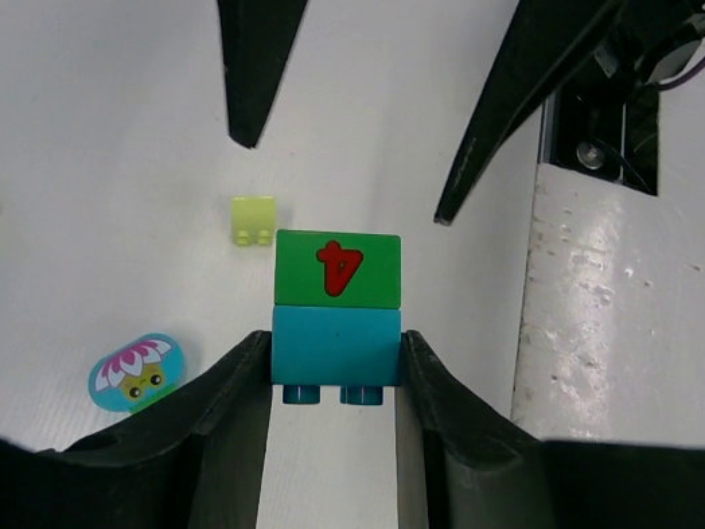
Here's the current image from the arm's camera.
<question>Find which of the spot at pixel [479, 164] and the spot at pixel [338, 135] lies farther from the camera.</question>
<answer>the spot at pixel [338, 135]</answer>
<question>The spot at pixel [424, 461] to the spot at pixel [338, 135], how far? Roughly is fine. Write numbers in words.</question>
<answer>forty-one centimetres</answer>
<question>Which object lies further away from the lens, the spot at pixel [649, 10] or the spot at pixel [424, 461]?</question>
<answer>the spot at pixel [649, 10]</answer>
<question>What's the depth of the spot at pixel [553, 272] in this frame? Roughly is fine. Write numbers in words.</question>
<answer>forty-seven centimetres</answer>
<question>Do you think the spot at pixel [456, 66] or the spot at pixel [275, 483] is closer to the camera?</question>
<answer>the spot at pixel [275, 483]</answer>
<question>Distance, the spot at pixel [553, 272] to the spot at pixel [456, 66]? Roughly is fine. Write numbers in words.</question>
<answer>twenty-two centimetres</answer>
